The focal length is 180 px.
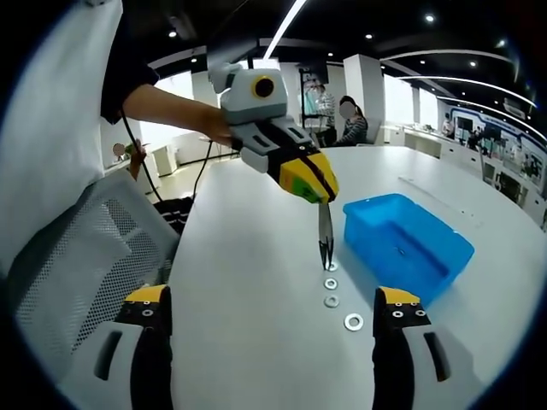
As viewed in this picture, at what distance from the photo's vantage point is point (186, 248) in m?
0.255

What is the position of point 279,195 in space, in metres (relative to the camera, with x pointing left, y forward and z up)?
(-0.012, 0.394, 0.029)

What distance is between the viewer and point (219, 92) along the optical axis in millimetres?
170

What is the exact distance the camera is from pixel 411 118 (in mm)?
3879

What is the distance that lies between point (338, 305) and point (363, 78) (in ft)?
15.044

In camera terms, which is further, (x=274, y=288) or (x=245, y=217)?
(x=245, y=217)

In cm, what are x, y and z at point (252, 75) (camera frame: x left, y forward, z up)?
(2.3, 15.0, 13.8)

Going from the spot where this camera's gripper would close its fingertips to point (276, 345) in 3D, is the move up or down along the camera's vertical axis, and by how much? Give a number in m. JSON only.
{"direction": "down", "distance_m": 0.059}

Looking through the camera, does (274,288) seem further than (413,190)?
No

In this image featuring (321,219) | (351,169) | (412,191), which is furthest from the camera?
(351,169)

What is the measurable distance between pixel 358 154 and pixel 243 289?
73.1 cm

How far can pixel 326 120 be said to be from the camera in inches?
85.69

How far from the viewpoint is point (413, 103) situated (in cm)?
369.1

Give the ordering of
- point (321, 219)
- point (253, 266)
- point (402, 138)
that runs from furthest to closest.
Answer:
point (402, 138), point (253, 266), point (321, 219)

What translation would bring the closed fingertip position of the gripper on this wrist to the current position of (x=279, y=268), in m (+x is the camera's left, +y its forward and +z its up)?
(-0.003, 0.086, -0.011)

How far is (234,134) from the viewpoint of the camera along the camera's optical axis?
0.181 meters

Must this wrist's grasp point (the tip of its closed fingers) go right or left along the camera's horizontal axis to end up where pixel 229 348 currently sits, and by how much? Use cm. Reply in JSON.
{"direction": "left", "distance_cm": 4.5}

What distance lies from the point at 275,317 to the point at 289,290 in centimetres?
3.6

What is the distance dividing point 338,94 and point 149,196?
16.023 ft

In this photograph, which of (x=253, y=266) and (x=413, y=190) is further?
(x=413, y=190)

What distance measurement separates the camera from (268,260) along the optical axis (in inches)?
8.83

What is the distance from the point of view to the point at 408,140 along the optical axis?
2255 mm

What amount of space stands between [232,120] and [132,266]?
0.790ft

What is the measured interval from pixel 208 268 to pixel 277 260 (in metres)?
0.092

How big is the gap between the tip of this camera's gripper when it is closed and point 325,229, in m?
0.073

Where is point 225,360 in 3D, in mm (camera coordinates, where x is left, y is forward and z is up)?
(43, 112, -133)

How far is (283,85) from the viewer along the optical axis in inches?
6.78
